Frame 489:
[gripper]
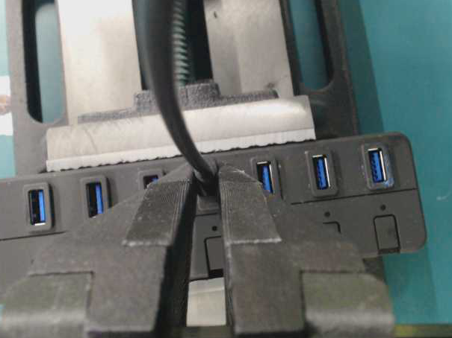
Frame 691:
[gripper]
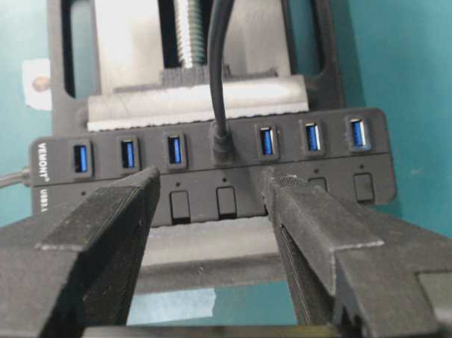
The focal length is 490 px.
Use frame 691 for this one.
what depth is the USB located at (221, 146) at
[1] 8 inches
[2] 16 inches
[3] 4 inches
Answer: 1
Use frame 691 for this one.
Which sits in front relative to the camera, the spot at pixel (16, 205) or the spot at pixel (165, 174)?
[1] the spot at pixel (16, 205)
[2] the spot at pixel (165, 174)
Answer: 2
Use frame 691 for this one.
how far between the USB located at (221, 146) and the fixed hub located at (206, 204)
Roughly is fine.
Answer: 1 inch
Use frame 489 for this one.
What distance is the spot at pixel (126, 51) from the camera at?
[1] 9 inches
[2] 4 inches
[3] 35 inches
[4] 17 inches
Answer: 1
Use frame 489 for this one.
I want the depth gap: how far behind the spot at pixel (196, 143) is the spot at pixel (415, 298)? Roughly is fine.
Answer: 2 inches
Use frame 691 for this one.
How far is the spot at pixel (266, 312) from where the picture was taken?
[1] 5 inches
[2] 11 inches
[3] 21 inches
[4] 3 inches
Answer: 2
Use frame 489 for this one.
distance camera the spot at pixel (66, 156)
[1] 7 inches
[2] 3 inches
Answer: 1
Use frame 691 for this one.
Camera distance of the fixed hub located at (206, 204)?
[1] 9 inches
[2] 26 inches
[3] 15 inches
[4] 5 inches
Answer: 1
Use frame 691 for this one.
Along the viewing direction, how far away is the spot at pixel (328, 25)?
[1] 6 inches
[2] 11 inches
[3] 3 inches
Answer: 2
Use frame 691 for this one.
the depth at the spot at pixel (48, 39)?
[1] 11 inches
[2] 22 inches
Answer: 1
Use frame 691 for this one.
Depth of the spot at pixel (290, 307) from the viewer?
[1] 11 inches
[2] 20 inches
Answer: 1
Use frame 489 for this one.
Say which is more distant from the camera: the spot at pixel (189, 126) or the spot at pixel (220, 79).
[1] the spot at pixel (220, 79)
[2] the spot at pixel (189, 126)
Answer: 1
